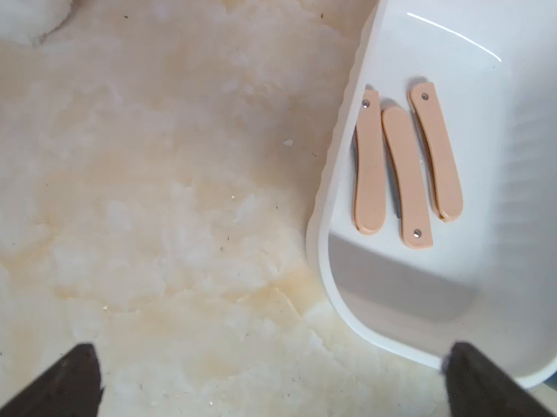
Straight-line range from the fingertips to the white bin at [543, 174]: 0.26 m.
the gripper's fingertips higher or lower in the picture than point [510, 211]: Lower.
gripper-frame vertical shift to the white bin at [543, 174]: Down by 0.04 m.
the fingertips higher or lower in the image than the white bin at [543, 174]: Lower.
